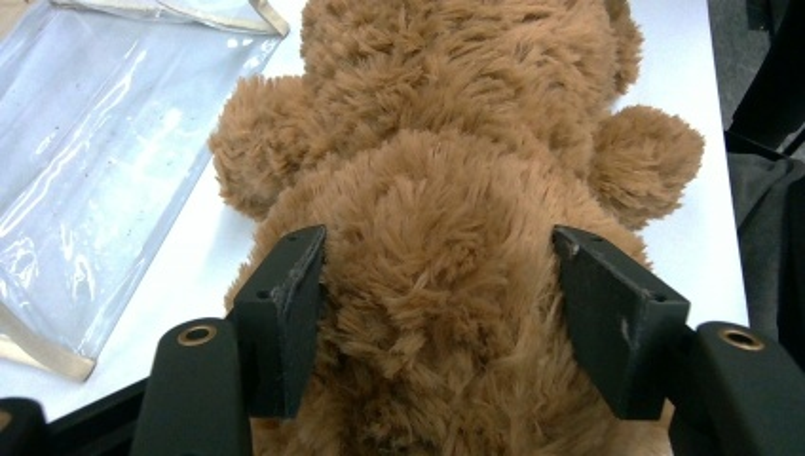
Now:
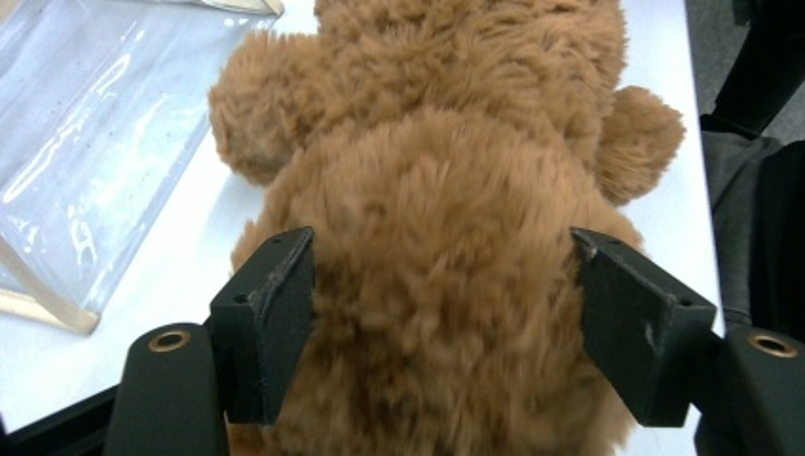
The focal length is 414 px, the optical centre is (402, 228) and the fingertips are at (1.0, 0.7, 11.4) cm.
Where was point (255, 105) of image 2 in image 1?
[247, 148]
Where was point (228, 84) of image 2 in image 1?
[224, 130]
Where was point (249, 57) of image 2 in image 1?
[241, 103]
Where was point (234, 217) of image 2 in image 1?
[231, 255]
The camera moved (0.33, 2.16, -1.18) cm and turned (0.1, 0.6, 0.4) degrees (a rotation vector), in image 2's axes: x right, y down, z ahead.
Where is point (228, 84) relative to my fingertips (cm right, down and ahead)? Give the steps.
Match in image 1: (224, 130)
Lens distortion: small
With the camera's turn undone = (224, 130) rotated by (-0.1, -0.6, -0.4) degrees = (218, 132)
Parallax in y = 132 - 84 = 48 px
Pixels from centre = 132 - 228 = -96 px
Depth = (focal length * move down - pixels from centre * move ahead) / parallax = (414 * 2.16 - (-96) * (-1.18)) / 48 = (894.24 - 113.28) / 48 = 780.96 / 48 = 16.3 cm
Right of the camera = (x - centre x) * depth / focal length = (228 - 402) * 16.3 / 414 = -6.9 cm
Down from the camera = (y - centre y) * depth / focal length = (84 - 228) * 16.3 / 414 = -5.7 cm
Offset = (right, down, depth) - fingertips = (-6.9, -5.7, 16.3) - (1.0, 0.7, 11.4) = (-7.9, -6.4, 4.9) cm
Between the fingers? no
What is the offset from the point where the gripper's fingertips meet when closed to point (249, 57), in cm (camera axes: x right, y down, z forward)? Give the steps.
Match in image 1: (241, 103)
Lens distortion: small
With the camera's turn undone = (241, 103) rotated by (-0.1, -0.6, -0.4) degrees = (235, 104)
Parallax in y = 104 - 57 = 47 px
Pixels from centre = 104 - 228 = -124 px
Depth = (focal length * move down - pixels from centre * move ahead) / parallax = (414 * 2.16 - (-124) * (-1.18)) / 47 = (894.24 - 146.32) / 47 = 747.92 / 47 = 15.9 cm
Right of the camera = (x - centre x) * depth / focal length = (249 - 402) * 15.9 / 414 = -5.9 cm
Down from the camera = (y - centre y) * depth / focal length = (57 - 228) * 15.9 / 414 = -6.6 cm
Offset = (right, down, depth) - fingertips = (-5.9, -6.6, 15.9) - (1.0, 0.7, 11.4) = (-6.9, -7.3, 4.5) cm
Between the fingers? no
